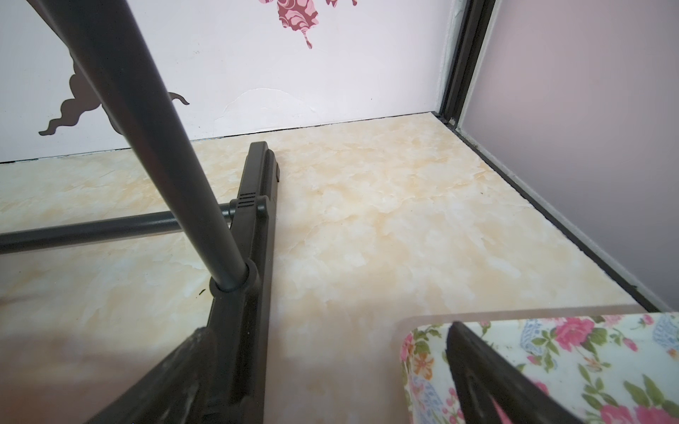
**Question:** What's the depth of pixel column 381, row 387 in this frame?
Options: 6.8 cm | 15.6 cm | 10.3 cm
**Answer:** 15.6 cm

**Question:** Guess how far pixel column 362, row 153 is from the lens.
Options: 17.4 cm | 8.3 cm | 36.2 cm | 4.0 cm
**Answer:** 36.2 cm

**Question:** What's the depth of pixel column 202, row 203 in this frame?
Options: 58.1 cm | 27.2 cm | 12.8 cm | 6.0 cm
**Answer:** 12.8 cm

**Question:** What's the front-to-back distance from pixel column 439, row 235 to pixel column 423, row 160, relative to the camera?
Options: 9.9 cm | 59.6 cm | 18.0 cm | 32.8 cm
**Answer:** 9.9 cm

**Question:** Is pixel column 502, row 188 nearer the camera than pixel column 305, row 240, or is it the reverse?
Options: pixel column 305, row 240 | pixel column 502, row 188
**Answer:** pixel column 305, row 240

